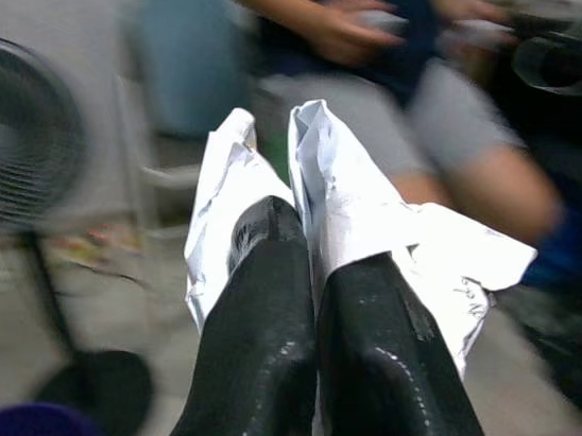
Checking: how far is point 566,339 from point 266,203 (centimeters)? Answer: That's roughly 108.6cm.
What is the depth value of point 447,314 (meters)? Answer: That's 0.098m.
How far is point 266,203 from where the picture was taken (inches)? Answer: Somewhere near 3.7in.
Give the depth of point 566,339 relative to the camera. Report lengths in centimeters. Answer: Approximately 96.4cm.
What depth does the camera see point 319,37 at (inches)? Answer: Around 29.4in.
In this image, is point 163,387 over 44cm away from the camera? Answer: Yep
